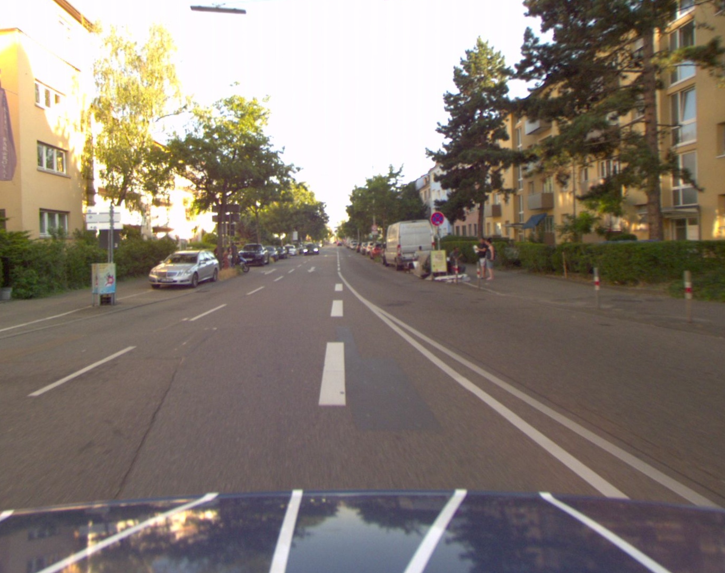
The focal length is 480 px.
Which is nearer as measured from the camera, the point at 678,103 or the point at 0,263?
the point at 0,263

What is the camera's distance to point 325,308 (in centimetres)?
1201

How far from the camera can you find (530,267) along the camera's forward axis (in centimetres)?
2057

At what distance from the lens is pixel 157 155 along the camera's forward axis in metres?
22.3

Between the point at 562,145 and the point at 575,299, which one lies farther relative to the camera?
the point at 562,145

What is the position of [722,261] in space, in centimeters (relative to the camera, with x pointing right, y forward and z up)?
(911, 1387, 71)

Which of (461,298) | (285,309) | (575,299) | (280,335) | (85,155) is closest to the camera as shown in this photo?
(280,335)

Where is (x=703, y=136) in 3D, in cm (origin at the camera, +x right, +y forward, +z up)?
(1352, 2117, 613)

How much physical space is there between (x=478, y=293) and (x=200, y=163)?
12420 millimetres

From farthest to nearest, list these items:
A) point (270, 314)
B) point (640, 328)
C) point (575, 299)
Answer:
point (575, 299), point (270, 314), point (640, 328)

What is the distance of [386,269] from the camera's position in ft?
92.4

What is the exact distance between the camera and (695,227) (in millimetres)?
22568

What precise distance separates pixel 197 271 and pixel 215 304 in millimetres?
5683

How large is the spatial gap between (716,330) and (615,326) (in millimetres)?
1483

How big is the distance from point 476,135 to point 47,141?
86.5 feet

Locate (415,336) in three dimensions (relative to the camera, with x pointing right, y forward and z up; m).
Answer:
(0.84, 8.75, -0.84)

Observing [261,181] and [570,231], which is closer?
[261,181]

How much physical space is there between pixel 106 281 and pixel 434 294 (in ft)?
32.7

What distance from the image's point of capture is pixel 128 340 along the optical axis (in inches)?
344

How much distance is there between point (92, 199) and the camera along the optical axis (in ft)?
89.1

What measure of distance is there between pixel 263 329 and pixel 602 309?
7.78m

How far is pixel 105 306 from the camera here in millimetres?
13568

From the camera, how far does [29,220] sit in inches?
729
